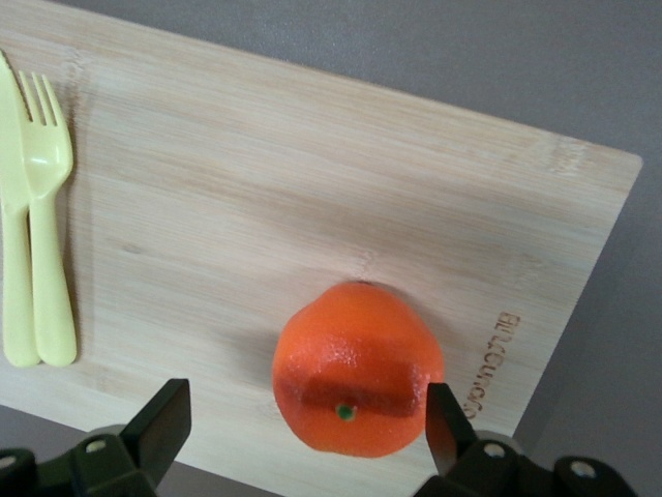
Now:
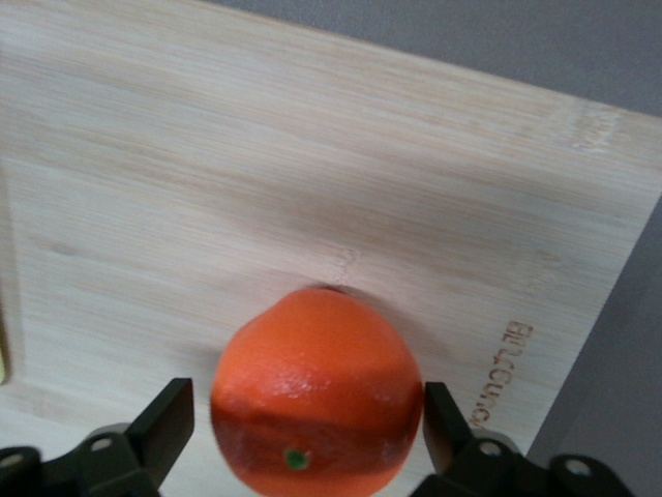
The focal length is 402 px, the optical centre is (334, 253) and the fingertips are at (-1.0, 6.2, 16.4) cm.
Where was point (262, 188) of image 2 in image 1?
[299, 201]
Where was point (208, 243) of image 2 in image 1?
[253, 245]
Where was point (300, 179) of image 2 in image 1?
[331, 194]
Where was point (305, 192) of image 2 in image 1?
[335, 204]
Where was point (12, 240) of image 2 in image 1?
[92, 241]
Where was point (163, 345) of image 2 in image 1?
[211, 330]
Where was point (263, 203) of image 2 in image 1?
[300, 213]
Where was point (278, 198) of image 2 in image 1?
[313, 209]
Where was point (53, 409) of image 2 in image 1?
[114, 385]
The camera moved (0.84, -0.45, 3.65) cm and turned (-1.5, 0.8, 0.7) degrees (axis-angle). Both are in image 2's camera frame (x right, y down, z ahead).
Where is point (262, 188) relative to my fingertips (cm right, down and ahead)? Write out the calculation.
Same point in image 1: (299, 201)
Lens distortion: small
Corrected for the turn = (299, 201) rotated by (1.5, -0.8, -0.7) degrees = (292, 191)
Disparity in x = 292 - 262 = 30 px
Pixels from centre = 292 - 334 = -42 px
Depth = (focal length × move right - pixels from centre × move ahead) / disparity = (402 × 0.84 - (-42) × 3.65) / 30 = (337.68 - (-153.3)) / 30 = 490.98 / 30 = 16.4 cm
Right of the camera = (x - centre x) × depth / focal length = (262 - 334) × 16.4 / 402 = -2.9 cm
Down from the camera = (y - centre y) × depth / focal length = (188 - 253) × 16.4 / 402 = -2.7 cm
Offset = (right, down, depth) - fingertips = (-2.9, -2.7, 16.4) - (-1.0, 6.2, 16.4) = (-1.9, -8.9, 0.0) cm
Between the fingers? no
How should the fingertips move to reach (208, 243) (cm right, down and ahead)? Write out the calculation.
Same point in image 1: (253, 245)
Lens distortion: small
Corrected for the turn = (253, 245) rotated by (1.5, -0.8, -0.7) degrees = (247, 235)
Disparity in x = 247 - 208 = 39 px
Pixels from centre = 247 - 334 = -87 px
Depth = (focal length × move right - pixels from centre × move ahead) / disparity = (402 × 0.84 - (-87) × 3.65) / 39 = (337.68 - (-317.55)) / 39 = 655.23 / 39 = 16.8 cm
Right of the camera = (x - centre x) × depth / focal length = (208 - 334) × 16.8 / 402 = -5.3 cm
Down from the camera = (y - centre y) × depth / focal length = (243 - 253) × 16.8 / 402 = -0.4 cm
Offset = (right, down, depth) - fingertips = (-5.3, -0.4, 16.8) - (-1.0, 6.2, 16.4) = (-4.3, -6.6, 0.4) cm
Between the fingers? no
